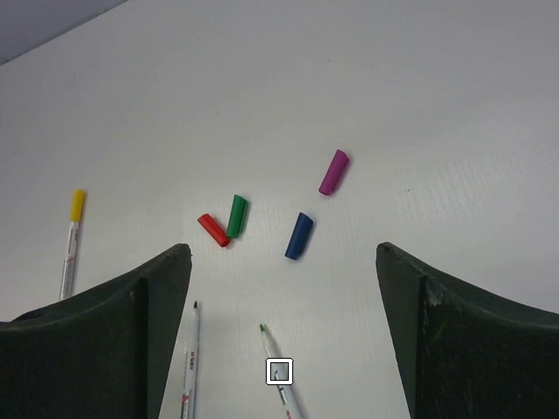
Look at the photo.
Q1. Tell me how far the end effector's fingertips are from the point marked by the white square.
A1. 6.6 in

